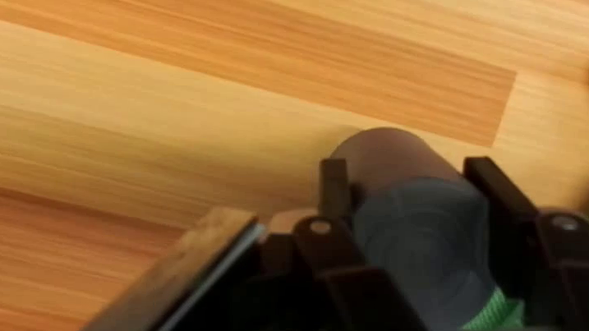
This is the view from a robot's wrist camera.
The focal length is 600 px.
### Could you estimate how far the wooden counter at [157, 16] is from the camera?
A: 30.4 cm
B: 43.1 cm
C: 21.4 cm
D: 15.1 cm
C: 21.4 cm

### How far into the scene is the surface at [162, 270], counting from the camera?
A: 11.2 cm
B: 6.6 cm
A: 11.2 cm

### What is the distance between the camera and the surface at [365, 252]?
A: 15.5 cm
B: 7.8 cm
A: 15.5 cm

